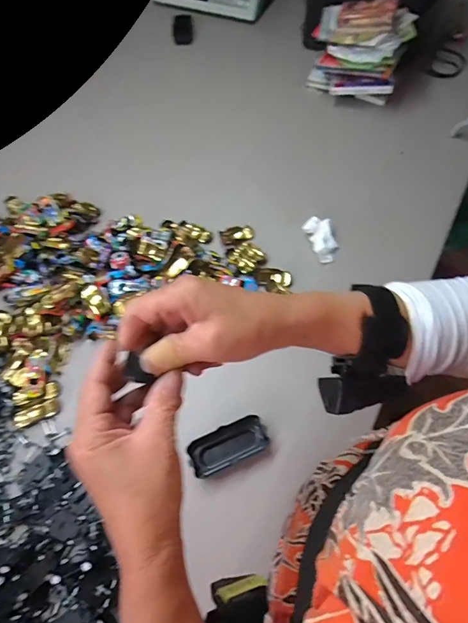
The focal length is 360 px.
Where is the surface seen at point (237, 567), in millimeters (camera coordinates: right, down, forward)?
(4, 308, 436)

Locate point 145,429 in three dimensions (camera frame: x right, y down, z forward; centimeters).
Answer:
(-5.7, 7.6, 23.3)

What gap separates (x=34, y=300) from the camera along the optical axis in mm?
600

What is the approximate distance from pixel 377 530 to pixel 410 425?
6.4 cm

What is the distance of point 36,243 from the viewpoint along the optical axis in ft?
2.125

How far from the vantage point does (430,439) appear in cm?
20.5

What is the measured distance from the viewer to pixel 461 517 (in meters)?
0.164

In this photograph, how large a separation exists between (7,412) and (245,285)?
0.412 metres

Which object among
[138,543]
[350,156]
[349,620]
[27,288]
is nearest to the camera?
[349,620]

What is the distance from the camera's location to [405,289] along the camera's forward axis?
11.38 inches

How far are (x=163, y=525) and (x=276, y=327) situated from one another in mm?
139

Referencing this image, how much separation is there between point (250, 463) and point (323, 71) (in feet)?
2.801

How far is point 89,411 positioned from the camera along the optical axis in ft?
0.768

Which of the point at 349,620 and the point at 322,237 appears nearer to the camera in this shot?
the point at 349,620

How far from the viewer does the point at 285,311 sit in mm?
252

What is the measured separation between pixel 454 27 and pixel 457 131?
1.608 feet

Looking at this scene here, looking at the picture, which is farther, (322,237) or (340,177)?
(340,177)

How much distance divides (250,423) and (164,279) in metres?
0.263

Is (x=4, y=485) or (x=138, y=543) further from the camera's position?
(x=4, y=485)

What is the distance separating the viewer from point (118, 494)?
21.3 centimetres

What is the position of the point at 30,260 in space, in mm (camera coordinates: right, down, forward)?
(-357, -90, 640)

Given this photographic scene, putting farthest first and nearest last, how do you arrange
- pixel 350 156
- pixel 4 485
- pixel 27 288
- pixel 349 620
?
pixel 350 156
pixel 27 288
pixel 4 485
pixel 349 620

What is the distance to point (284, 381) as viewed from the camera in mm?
515
